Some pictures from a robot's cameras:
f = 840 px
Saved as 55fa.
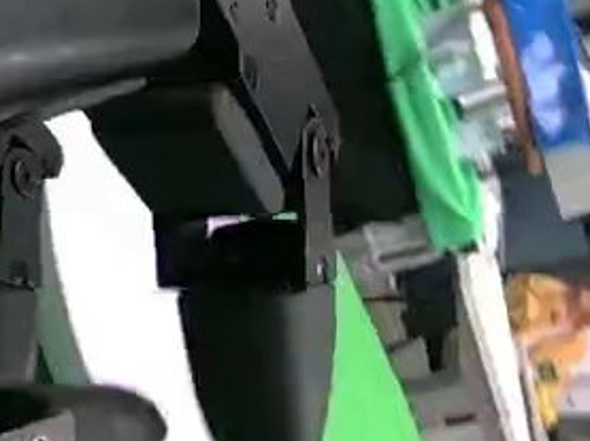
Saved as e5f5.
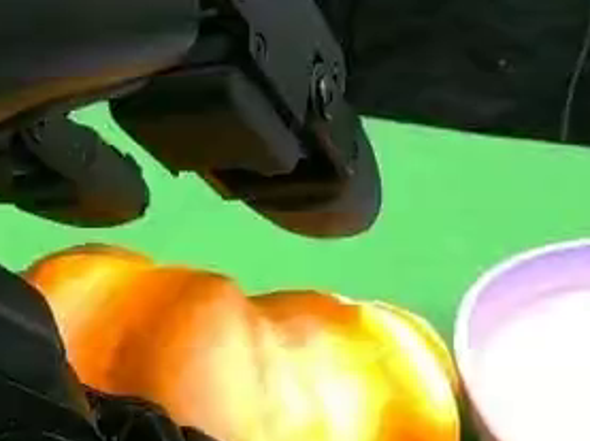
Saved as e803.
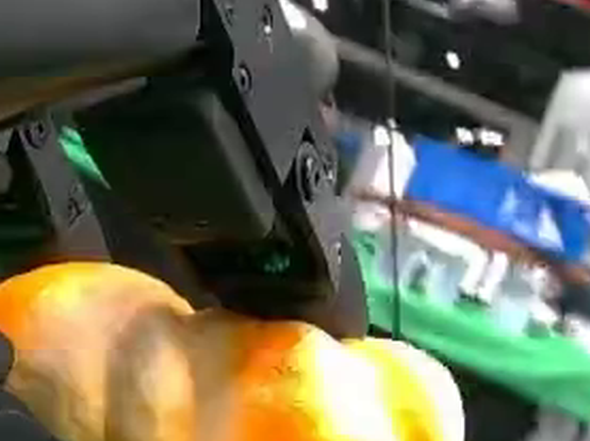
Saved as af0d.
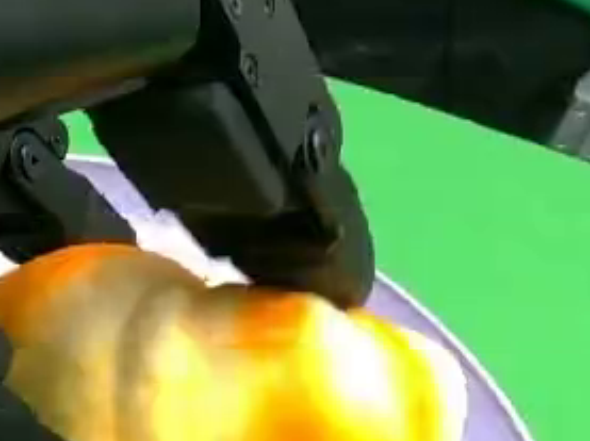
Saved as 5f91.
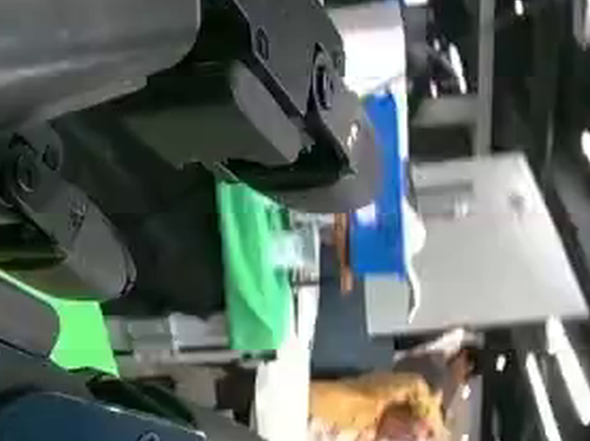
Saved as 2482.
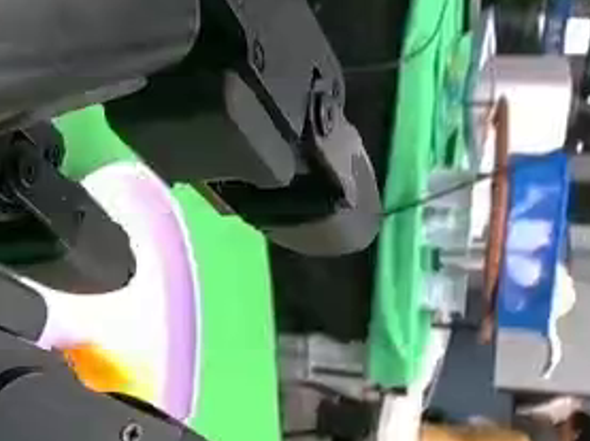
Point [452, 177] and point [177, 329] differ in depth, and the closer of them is point [177, 329].
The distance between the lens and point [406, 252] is 1.04 meters.
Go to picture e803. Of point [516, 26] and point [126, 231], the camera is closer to point [126, 231].
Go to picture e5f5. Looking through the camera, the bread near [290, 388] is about 0.14 meters away.
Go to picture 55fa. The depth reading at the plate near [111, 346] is 0.31 meters.
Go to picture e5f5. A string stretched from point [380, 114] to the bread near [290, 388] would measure 0.75 meters.
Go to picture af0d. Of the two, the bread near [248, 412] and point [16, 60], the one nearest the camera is point [16, 60].
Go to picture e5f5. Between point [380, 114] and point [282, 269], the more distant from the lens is point [380, 114].
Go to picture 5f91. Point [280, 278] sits 1.11 meters from the camera.
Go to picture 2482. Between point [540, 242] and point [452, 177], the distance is 0.18 meters.
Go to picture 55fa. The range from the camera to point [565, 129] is 1.13 meters.
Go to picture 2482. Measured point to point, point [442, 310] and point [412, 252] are 0.17 meters apart.
